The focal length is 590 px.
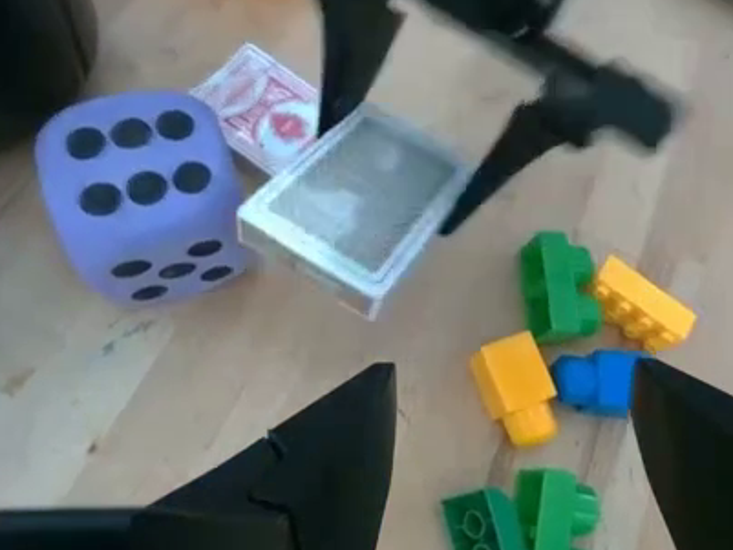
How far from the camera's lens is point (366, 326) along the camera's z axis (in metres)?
0.345

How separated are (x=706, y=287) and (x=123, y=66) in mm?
404

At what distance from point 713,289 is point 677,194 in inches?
2.91

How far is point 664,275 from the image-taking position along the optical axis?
0.374m

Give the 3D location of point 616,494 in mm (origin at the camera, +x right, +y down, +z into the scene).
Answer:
(144, 127, 322)

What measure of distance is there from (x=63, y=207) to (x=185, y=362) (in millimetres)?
99

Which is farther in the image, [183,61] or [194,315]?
[183,61]

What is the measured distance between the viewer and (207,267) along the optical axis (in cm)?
31.3

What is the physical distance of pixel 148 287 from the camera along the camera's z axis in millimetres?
312

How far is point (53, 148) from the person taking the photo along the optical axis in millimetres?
283

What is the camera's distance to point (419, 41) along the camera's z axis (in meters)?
0.424

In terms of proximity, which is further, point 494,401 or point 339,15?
point 494,401

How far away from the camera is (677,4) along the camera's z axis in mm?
470

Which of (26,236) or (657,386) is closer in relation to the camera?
(657,386)

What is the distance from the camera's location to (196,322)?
0.338 metres

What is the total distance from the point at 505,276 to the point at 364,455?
29.4cm

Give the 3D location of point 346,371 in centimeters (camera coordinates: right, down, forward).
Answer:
(-1.0, 5.4, 33.5)

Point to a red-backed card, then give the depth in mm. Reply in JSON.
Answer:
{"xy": [262, 97], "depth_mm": 373}
